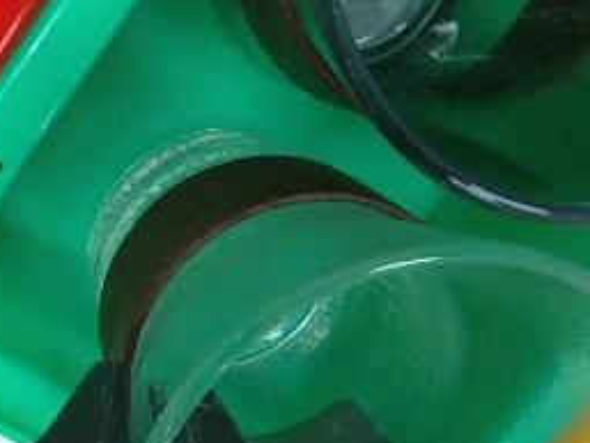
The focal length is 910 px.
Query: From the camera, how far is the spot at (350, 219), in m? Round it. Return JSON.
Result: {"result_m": 0.15}
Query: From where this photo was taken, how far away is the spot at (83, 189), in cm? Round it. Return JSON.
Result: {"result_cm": 22}
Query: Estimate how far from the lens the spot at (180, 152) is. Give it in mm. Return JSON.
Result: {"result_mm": 219}
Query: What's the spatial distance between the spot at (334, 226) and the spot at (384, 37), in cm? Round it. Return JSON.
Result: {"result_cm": 9}
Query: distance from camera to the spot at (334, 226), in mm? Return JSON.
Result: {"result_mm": 142}
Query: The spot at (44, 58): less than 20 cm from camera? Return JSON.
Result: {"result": true}
